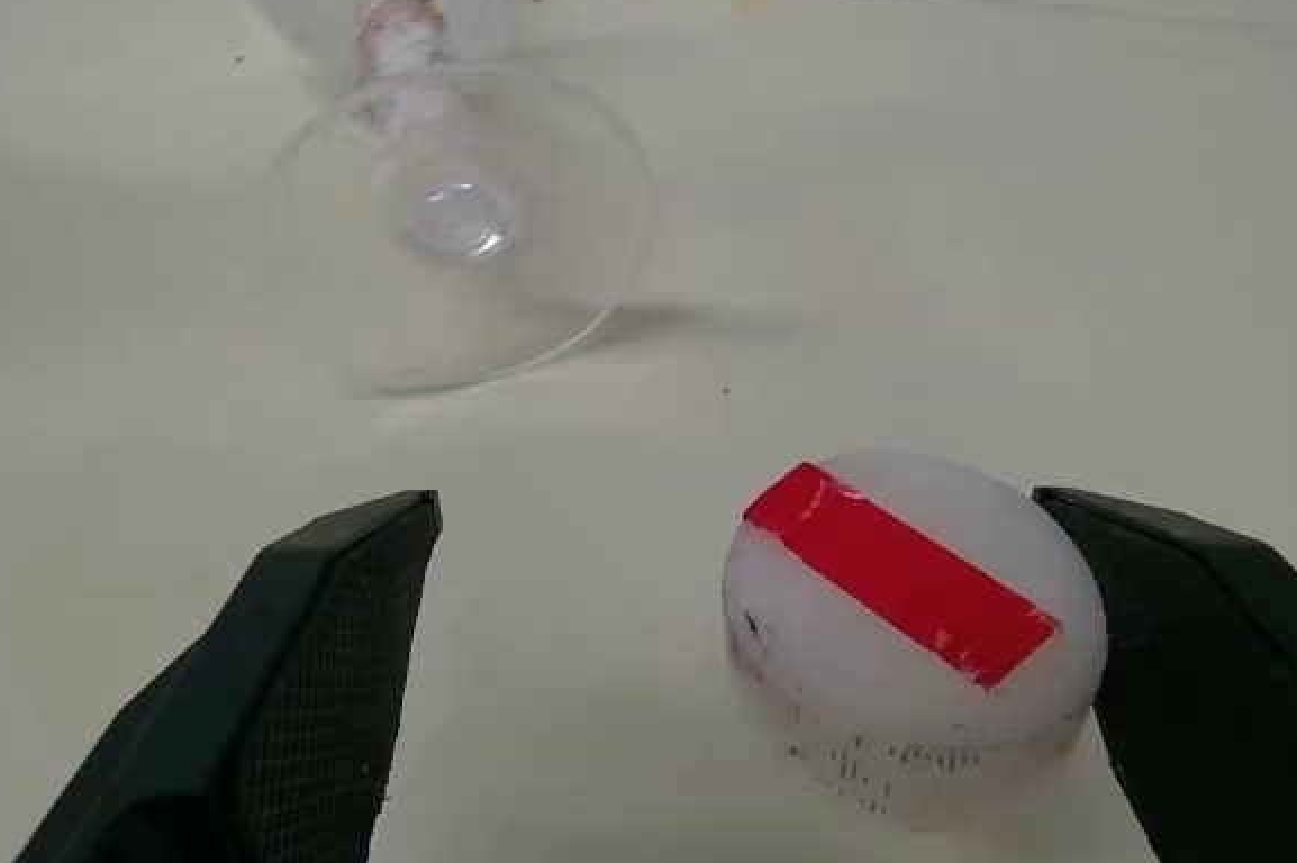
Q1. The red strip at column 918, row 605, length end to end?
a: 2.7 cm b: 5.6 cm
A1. a: 2.7 cm

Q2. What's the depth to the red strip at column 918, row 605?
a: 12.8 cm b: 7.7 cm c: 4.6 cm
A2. b: 7.7 cm

